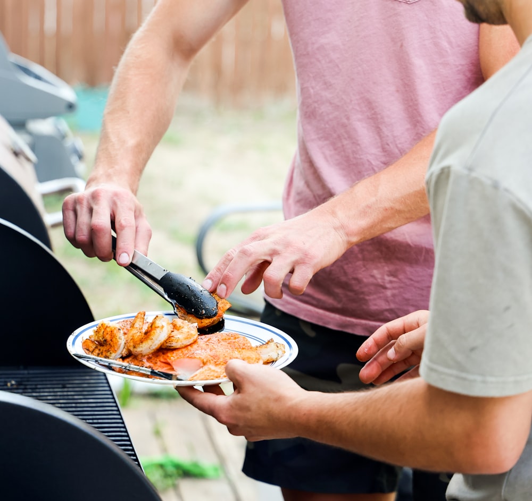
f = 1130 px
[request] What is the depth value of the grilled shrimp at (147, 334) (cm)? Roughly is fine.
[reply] 130 centimetres.
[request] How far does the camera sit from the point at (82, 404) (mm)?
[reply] 1400 millimetres.
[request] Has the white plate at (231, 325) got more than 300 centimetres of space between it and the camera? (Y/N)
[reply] N.
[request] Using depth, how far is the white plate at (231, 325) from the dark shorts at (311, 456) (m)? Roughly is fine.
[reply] 0.30 metres.
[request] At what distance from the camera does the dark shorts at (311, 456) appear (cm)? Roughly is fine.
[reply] 162 centimetres.
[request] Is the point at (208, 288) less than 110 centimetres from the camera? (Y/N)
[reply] N.
